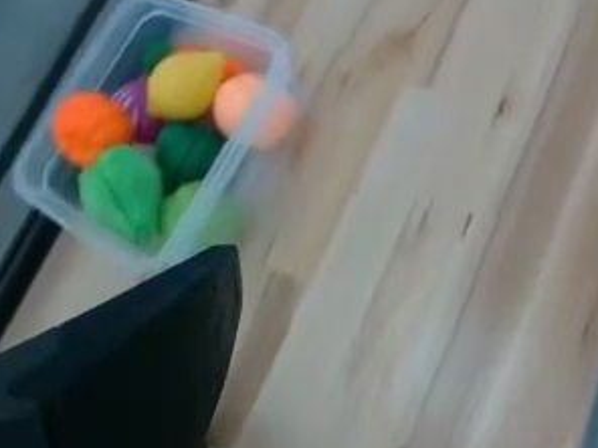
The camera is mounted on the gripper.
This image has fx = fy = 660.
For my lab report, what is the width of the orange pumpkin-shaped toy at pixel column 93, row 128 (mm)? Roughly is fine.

About 48 mm, judging by the image.

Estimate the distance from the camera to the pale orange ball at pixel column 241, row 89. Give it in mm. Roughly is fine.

Looks like 426 mm.

